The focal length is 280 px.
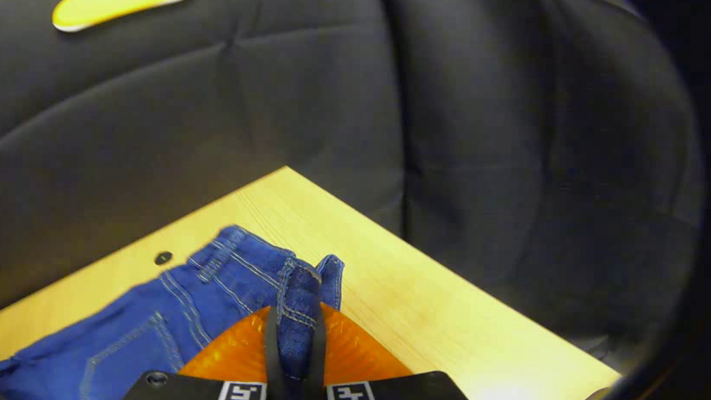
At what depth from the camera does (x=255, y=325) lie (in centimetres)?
10.6

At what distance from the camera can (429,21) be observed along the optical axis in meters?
0.362

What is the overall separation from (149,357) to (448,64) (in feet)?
1.845

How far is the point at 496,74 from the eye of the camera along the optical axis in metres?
0.373

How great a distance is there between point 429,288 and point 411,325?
1.76 inches

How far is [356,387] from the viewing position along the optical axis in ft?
0.208

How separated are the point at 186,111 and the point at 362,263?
0.916 ft

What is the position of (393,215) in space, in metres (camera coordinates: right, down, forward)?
(0.087, 0.039, 0.611)

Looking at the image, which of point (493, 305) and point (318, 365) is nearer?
point (318, 365)

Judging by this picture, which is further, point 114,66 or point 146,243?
point 146,243

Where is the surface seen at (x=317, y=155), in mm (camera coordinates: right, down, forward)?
(-61, -83, 443)

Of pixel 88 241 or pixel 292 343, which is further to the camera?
pixel 88 241

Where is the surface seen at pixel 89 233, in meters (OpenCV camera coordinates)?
(-0.333, 0.054, 0.227)

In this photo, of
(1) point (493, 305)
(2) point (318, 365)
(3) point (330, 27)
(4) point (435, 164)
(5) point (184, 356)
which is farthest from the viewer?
(4) point (435, 164)

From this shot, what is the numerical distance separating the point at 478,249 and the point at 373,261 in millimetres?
388

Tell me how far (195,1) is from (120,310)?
0.381m

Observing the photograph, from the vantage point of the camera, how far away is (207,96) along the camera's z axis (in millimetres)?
273

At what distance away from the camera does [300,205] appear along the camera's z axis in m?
0.329

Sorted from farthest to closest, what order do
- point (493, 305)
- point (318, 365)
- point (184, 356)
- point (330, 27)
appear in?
point (330, 27) > point (493, 305) > point (184, 356) > point (318, 365)

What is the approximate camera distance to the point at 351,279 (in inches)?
10.02

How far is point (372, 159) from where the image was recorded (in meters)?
0.524

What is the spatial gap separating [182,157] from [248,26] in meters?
0.211

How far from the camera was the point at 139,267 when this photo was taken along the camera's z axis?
0.758 feet
